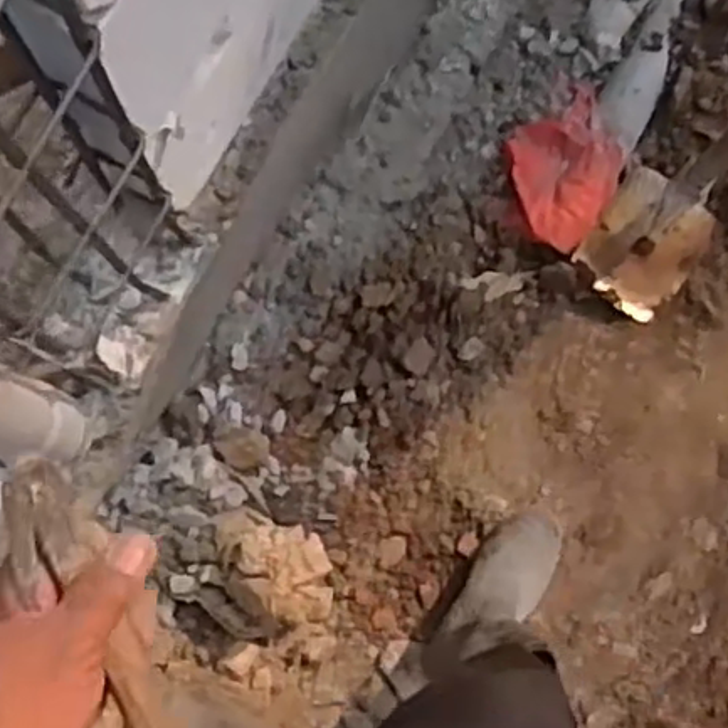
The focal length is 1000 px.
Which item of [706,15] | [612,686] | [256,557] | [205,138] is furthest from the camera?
[706,15]

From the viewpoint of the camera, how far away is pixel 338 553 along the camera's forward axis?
1.32 metres

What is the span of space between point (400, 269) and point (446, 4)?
14.49 inches

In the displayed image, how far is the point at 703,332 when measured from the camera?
53.65 inches

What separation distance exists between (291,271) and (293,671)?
0.53 meters

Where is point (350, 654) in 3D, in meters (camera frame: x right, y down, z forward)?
(-0.017, 0.379, 1.287)

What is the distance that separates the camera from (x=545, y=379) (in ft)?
4.46

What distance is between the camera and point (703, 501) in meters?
1.32

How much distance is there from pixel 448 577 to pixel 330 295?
1.344 feet

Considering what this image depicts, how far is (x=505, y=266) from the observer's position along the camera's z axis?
147.9 centimetres

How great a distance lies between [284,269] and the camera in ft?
4.46

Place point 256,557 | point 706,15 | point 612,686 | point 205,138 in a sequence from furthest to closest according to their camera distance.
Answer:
point 706,15, point 612,686, point 256,557, point 205,138

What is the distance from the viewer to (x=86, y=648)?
440 mm

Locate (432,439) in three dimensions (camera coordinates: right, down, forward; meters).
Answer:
(0.092, 0.101, 1.324)

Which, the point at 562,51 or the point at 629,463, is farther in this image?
the point at 562,51

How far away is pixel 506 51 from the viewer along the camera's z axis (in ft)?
4.93

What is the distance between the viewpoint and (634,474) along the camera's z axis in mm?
1309

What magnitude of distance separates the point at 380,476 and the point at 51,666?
0.91m

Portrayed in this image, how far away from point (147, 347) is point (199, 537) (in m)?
0.30

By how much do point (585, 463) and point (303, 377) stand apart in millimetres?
396

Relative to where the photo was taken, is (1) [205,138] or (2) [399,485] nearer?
(1) [205,138]

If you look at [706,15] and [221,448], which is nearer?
[221,448]

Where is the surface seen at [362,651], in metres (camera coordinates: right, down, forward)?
(-0.002, 0.376, 1.289)
